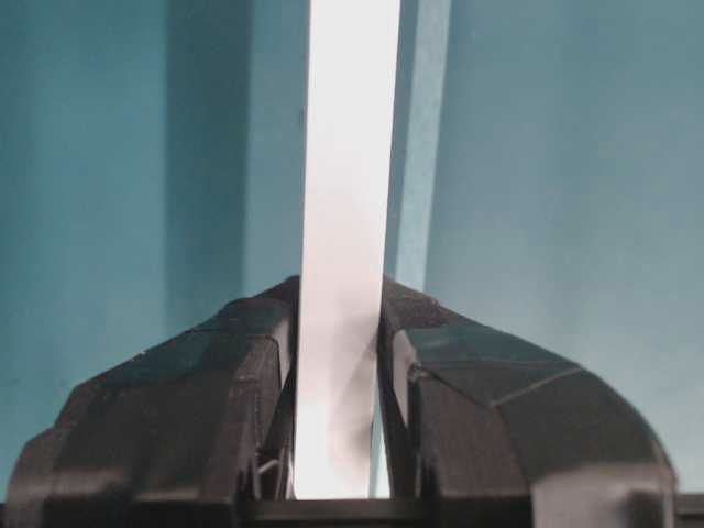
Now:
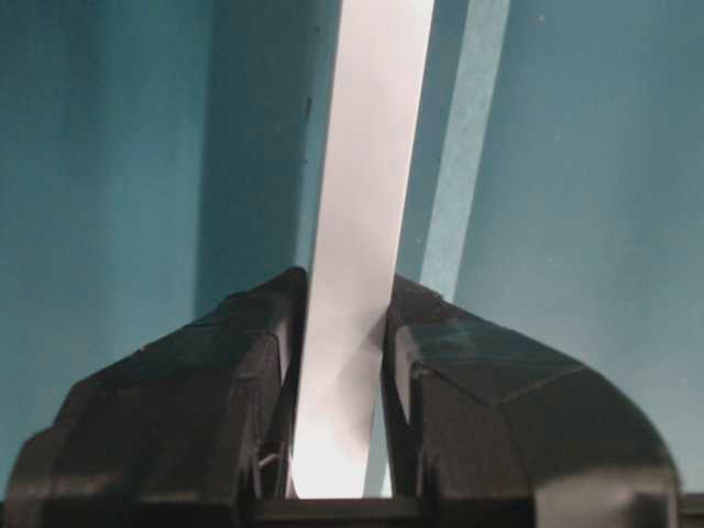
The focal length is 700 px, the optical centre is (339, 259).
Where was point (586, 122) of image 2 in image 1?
[520, 114]
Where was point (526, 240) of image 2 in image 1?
[482, 212]
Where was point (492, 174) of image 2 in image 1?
[448, 160]
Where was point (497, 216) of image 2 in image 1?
[456, 194]
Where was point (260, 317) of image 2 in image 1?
on the gripper
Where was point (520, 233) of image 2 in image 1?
[477, 207]
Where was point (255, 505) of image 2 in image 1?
on the gripper
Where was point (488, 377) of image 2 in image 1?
on the gripper
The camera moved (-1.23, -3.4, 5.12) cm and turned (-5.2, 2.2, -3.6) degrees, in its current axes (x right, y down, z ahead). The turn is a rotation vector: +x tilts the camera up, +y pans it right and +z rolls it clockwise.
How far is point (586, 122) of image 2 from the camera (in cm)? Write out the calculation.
Same point in image 1: (520, 114)
Lens distortion: small
Without the rotation = (520, 114) rotated by (5.2, -2.2, 3.6) degrees = (506, 59)
Parallax in x = 506 − 586 = -80 px
Pixels from centre = 506 − 339 = 167 px
Depth = (focal length × move right − pixels from centre × move ahead) / parallax = (700 × (-1.23) − 167 × 5.12) / (-80) = (-861 − 855.04) / (-80) = -1716.04 / (-80) = 21.5 cm
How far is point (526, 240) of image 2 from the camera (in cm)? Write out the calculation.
Same point in image 1: (482, 212)
Lens distortion: small
Without the rotation = (482, 212) rotated by (5.2, -2.2, 3.6) degrees = (460, 157)
Parallax in y = 157 − 240 = -83 px
Pixels from centre = 157 − 259 = -102 px
Depth = (focal length × move down − pixels from centre × move ahead) / parallax = (700 × (-3.4) − (-102) × 5.12) / (-83) = (-2380 − (-522.24)) / (-83) = -1857.76 / (-83) = 22.4 cm
